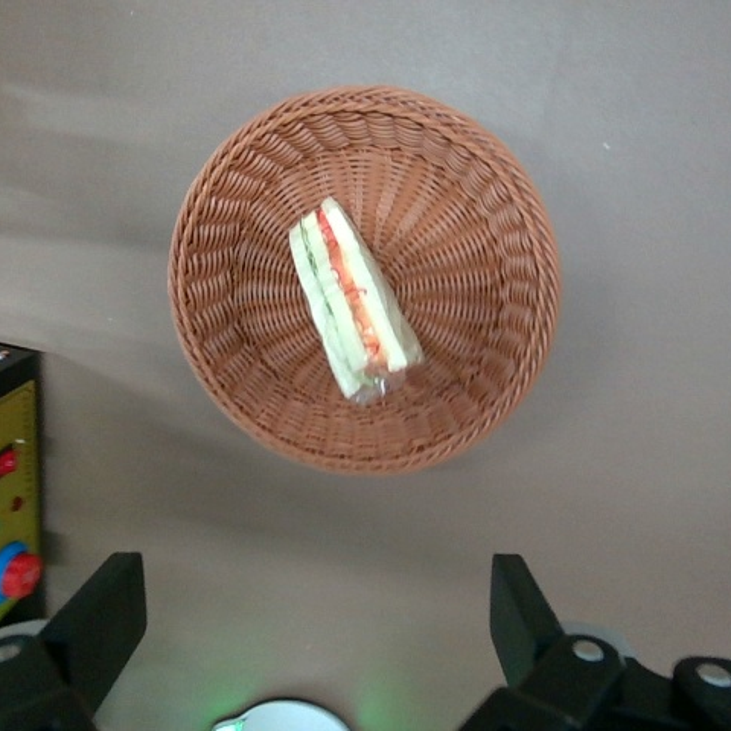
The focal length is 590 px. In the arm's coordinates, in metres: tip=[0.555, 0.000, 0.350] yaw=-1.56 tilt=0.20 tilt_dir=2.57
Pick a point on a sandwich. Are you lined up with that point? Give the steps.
Sandwich: pixel (351, 300)
Where the gripper would land: (384, 336)
Offset right in the picture: about -0.025 m
Offset up in the picture: about 0.018 m
Picture right, in the arm's axes = (cos(yaw), sin(yaw)) = (cos(-1.56), sin(-1.56)) = (0.011, -1.000)
Picture up, in the arm's axes = (-sin(yaw), cos(yaw)) = (1.000, 0.011)
Move = offset right * picture right + offset up * picture up = -0.025 * (0.011, -1.000) + 0.018 * (1.000, 0.011) = (0.018, 0.025) m
New position = tip + move = (0.555, 0.000) + (0.018, 0.025) = (0.573, 0.025) m
Length of the move = sqrt(0.018^2 + 0.025^2) = 0.031 m
Lined up (within 0.02 m)? 0.031 >= 0.02, so no
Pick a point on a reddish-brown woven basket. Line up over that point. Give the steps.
Reddish-brown woven basket: pixel (485, 229)
Where the gripper would land: (384, 336)
Offset right in the picture: about 0.071 m
Offset up in the picture: about 0.059 m
Picture right, in the arm's axes = (cos(yaw), sin(yaw)) = (cos(-1.56), sin(-1.56)) = (0.011, -1.000)
Picture up, in the arm's axes = (-sin(yaw), cos(yaw)) = (1.000, 0.011)
Move = offset right * picture right + offset up * picture up = 0.071 * (0.011, -1.000) + 0.059 * (1.000, 0.011) = (0.060, -0.070) m
New position = tip + move = (0.555, 0.000) + (0.060, -0.070) = (0.615, -0.070) m
Length of the move = sqrt(0.060^2 + (-0.070)^2) = 0.092 m
Already lined up (within 0.02 m)? 0.092 >= 0.02, so no
